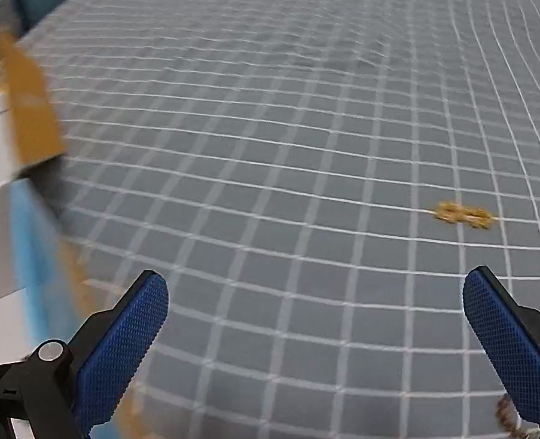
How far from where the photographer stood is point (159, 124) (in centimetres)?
45.7

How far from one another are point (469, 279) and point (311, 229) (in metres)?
0.247

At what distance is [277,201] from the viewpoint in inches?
14.50

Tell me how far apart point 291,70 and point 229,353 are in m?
0.426

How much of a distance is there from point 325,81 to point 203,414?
457mm

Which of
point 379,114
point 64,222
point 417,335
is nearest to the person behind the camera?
point 417,335

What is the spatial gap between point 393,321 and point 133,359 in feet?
0.787

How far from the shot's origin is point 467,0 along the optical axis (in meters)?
0.669

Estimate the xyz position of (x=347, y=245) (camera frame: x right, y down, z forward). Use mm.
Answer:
(71, 24, 332)

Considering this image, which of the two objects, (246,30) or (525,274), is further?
(246,30)

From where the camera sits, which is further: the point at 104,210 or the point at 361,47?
the point at 361,47

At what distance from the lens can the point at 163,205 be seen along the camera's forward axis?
14.55 inches

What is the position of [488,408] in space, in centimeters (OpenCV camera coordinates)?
(16.4, 15.6, 22.5)

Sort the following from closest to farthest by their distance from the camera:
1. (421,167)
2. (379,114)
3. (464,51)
1. (421,167)
2. (379,114)
3. (464,51)

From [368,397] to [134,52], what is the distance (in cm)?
64.4

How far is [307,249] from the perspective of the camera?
0.331 m

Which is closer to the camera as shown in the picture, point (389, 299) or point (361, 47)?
point (389, 299)

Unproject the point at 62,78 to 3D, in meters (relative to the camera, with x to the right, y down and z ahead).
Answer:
(-0.388, -0.239, 0.559)

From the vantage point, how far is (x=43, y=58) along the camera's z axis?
0.621 meters

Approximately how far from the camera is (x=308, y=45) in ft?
1.908

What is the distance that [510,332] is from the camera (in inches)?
2.87

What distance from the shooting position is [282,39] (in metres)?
0.596

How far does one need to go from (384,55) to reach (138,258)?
49.7 centimetres
